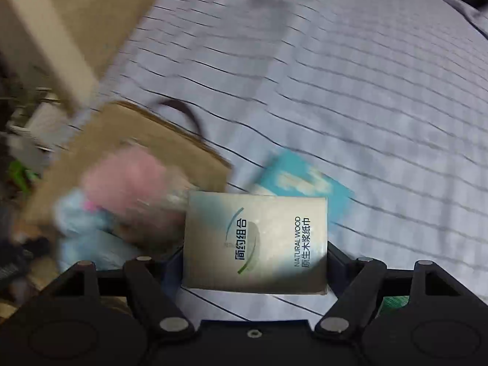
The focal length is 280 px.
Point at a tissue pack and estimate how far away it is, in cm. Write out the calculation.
Location: (256, 242)
Edge pixels: (184, 239), (327, 247)
Span in pixels = √((327 − 184)² + (247 − 239)²) = 143 px
Physical span ≈ 6.3 cm
Depth = focal length × physical span ÷ span in pixels = 280 × 6.3 ÷ 143 = 12.3 cm
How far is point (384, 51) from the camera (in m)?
0.442
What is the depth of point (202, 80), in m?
0.411
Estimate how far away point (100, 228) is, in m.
0.253
